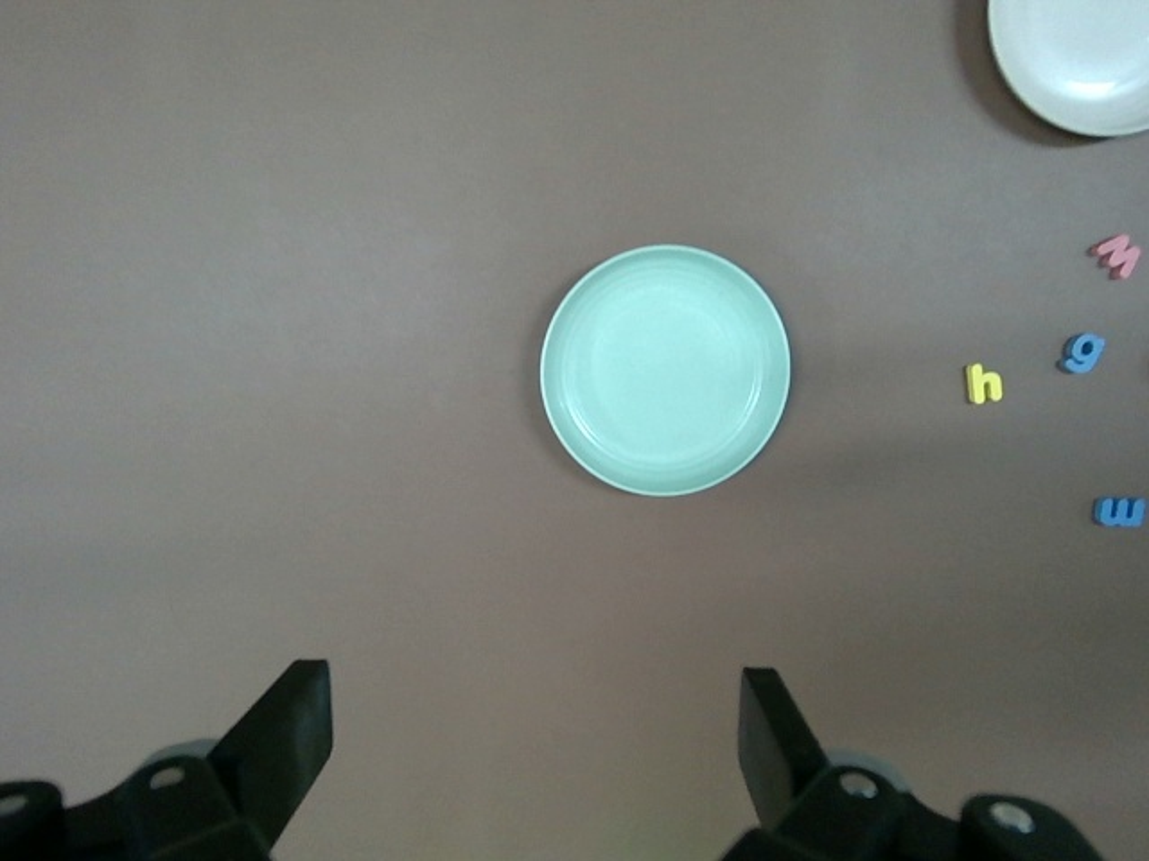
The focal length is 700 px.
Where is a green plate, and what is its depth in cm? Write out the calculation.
Location: (665, 372)
Edge pixels: (665, 246), (665, 495)
Span in pixels = 495 - 246 = 249 px
Physical span ~ 20.0 cm
Distance = focal length * physical span / span in pixels = 700 * 20.0 / 249 = 56.2 cm
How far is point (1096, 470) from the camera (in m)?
0.60
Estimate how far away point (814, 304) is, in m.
0.57
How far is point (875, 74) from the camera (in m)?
0.54
